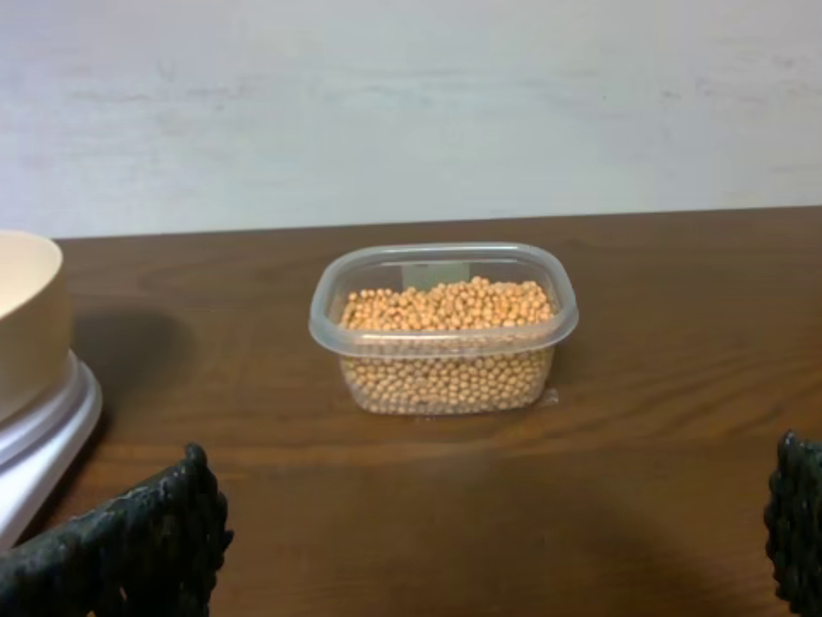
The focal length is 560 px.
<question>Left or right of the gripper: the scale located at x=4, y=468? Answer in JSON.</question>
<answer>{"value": "left"}</answer>
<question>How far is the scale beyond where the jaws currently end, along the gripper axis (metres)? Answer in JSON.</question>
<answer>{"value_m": 0.148}</answer>
